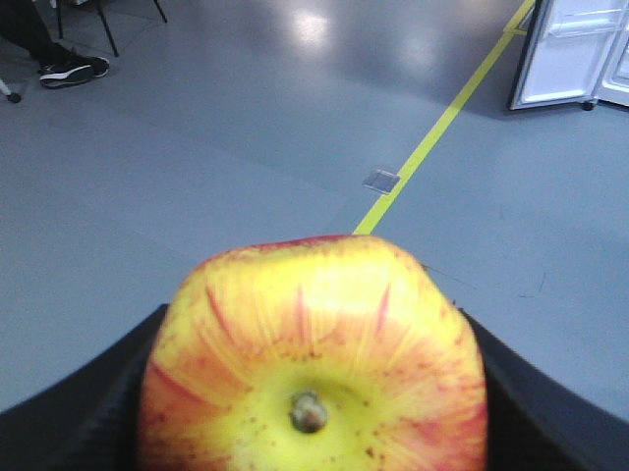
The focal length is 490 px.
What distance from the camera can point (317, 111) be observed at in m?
2.255

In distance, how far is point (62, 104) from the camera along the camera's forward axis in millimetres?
2402

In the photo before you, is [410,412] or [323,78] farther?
[323,78]

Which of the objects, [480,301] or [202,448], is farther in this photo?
[480,301]

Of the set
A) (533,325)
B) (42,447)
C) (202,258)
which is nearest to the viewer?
(42,447)

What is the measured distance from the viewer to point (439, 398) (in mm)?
87

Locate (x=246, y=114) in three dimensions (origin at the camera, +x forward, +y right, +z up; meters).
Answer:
(2.272, -0.311, 0.494)

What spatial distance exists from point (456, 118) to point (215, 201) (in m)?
1.118

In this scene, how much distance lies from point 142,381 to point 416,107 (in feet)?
7.467

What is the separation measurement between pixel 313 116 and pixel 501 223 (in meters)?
0.974

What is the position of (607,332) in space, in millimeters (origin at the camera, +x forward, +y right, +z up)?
(1397, 841, -321)

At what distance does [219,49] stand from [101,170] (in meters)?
1.079

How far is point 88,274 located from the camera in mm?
1648

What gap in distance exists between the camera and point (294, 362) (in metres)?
0.086

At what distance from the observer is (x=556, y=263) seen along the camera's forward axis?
1575mm

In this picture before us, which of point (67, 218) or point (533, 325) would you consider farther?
point (67, 218)

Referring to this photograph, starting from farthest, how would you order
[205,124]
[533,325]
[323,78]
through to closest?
[323,78], [205,124], [533,325]

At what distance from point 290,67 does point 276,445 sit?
2.614 metres

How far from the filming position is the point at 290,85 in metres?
2.425

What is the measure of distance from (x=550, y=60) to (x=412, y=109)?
1.904 feet

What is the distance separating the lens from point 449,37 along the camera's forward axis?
2.693 metres

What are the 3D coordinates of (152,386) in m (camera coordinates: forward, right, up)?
(0.088, -0.029, -0.030)

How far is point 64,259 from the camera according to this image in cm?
170.0
